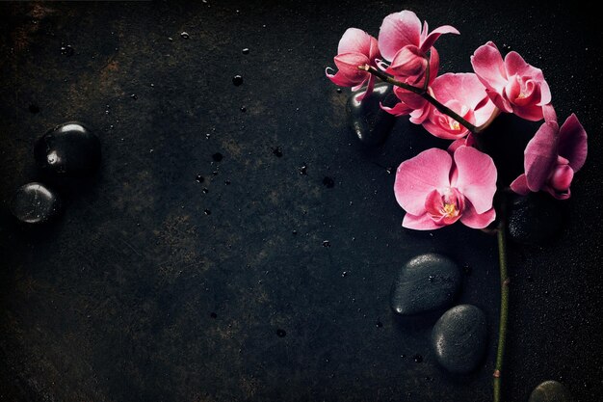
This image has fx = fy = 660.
The pink orchid flower at pixel (x=446, y=189): how wide?
[1] 7.1 cm [2] 3.5 cm [3] 0.8 cm [4] 1.7 cm
-> [1] 7.1 cm
Please tell me whether the black stone cluster at pixel (x=56, y=163) or the orchid petal at pixel (x=540, y=155) is farther from the camera.
[1] the black stone cluster [2] the orchid petal
-> [1] the black stone cluster
What size is the black stone cluster at pixel (x=56, y=163) along its longest edge?
[1] 16.4 cm [2] 4.7 cm [3] 8.7 cm [4] 30.7 cm
-> [3] 8.7 cm
What's your best estimate of how long the wet black stone at pixel (x=425, y=284) is?
[1] 3.2 cm [2] 5.9 cm
-> [2] 5.9 cm
Does the wet black stone at pixel (x=425, y=284) fit in 10 cm of space side to side?
[1] Yes [2] No
-> [1] Yes
Estimate the real-world distance between the pink orchid flower at pixel (x=446, y=189) and the orchid blossom cluster at pixel (x=458, y=120).
[1] 10.7 cm [2] 4.9 cm [3] 7.3 cm [4] 3.4 cm
-> [2] 4.9 cm
Judging true size rather than image size, which is larger, the orchid blossom cluster at pixel (x=458, y=120) or the orchid petal at pixel (x=540, y=155)?
[1] the orchid blossom cluster [2] the orchid petal
-> [1] the orchid blossom cluster
